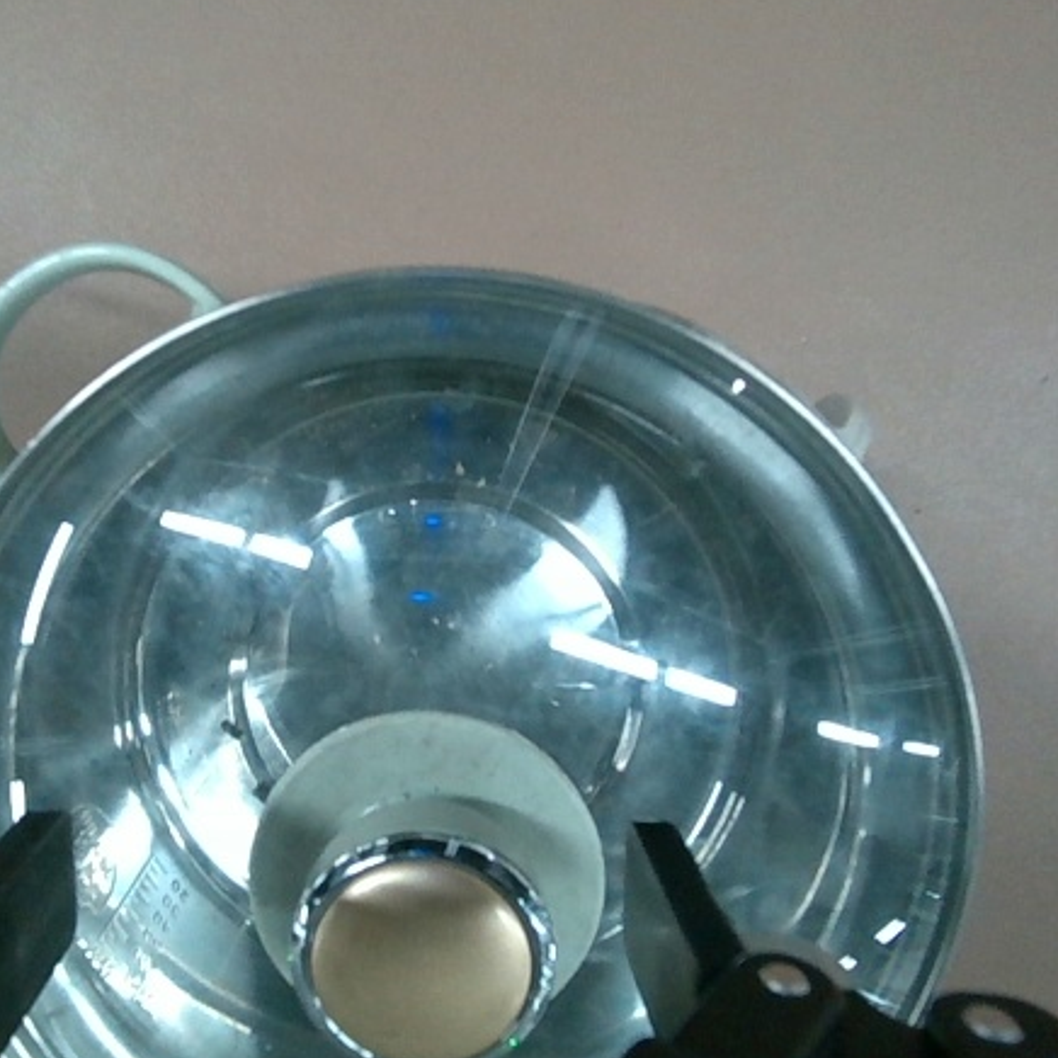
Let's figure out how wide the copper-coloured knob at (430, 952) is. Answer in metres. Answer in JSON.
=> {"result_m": 0.036}
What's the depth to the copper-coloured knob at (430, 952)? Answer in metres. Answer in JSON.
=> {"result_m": 0.150}
